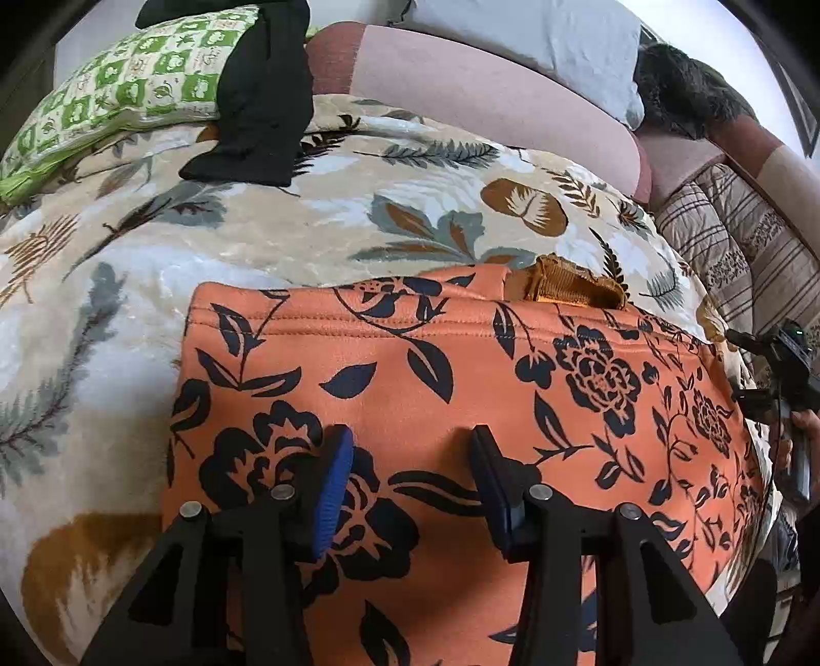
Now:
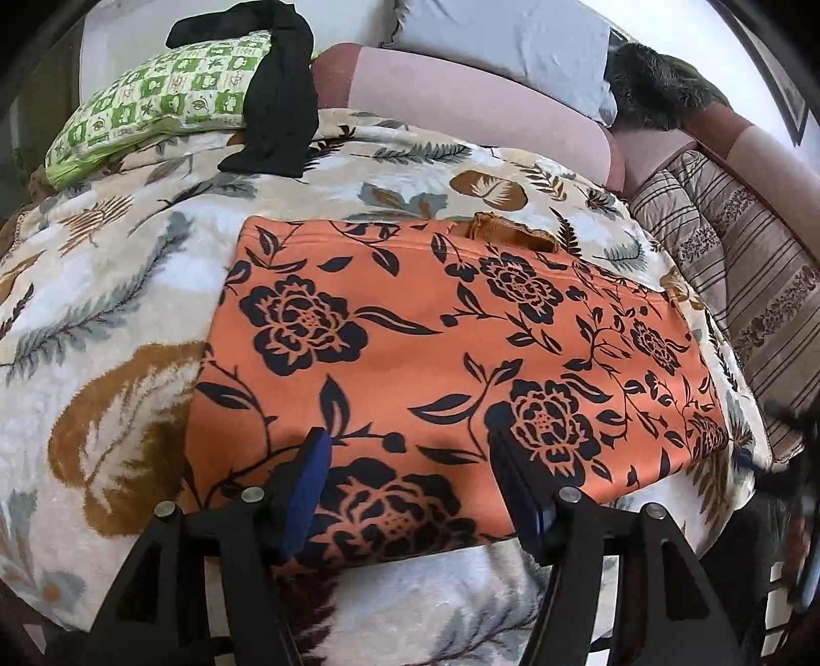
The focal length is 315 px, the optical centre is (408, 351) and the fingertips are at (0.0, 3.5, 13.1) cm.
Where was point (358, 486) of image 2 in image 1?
out of view
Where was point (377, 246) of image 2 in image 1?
[415, 336]
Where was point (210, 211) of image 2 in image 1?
[150, 259]
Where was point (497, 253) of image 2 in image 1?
[573, 327]
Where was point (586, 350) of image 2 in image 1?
[664, 460]
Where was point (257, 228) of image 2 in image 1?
[213, 308]
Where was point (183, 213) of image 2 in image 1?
[112, 265]
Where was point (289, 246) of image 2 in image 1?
[270, 340]
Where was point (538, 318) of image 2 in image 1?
[622, 430]
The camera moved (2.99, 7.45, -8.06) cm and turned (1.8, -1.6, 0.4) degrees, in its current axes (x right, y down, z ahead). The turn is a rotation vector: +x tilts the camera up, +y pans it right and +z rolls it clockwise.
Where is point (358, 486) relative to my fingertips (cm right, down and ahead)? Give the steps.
Match in image 1: out of view, so can't triangulate
Depth by eye ≈ 12.2 cm
Right of the camera ≈ -2.1 cm
Down from the camera ≈ 5.6 cm
From the fingertips = (right, down, depth) − fingertips = (-2.1, 5.6, 12.2) − (0.0, 3.5, 13.1) = (-2.1, 2.1, -0.9) cm
Between the fingers? no
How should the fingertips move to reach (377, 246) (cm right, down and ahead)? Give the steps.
Match in image 1: (415, 336)
Lens distortion: small
Without the rotation = (415, 336) rotated by (-1.8, 1.6, -0.4) degrees = (424, 346)
Shift in y = 346 − 246 = 100 px
Pixels from centre = 346 − 351 = -5 px
Depth = (focal length × move down − pixels from centre × move ahead) / shift = (315 × 7.45 − (-5) × (-8.06)) / 100 = (2346.75 − 40.3) / 100 = 2306.45 / 100 = 23.1 cm
Right of the camera ≈ -2.3 cm
Down from the camera ≈ -8.1 cm
From the fingertips = (right, down, depth) − fingertips = (-2.3, -8.1, 23.1) − (0.0, 3.5, 13.1) = (-2.3, -11.6, 10.0) cm
Between the fingers? no
